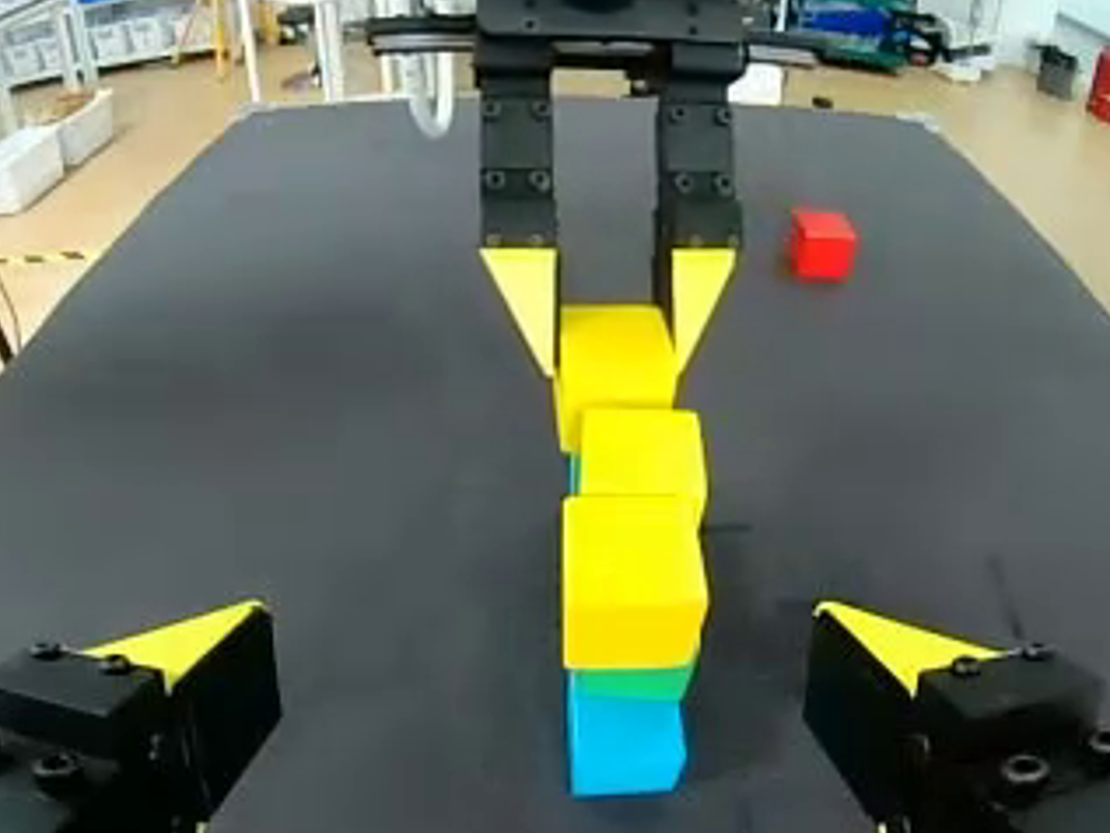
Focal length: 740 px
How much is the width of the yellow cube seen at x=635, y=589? 1 inch wide.
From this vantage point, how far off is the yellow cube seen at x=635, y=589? I'd estimate 6 inches.
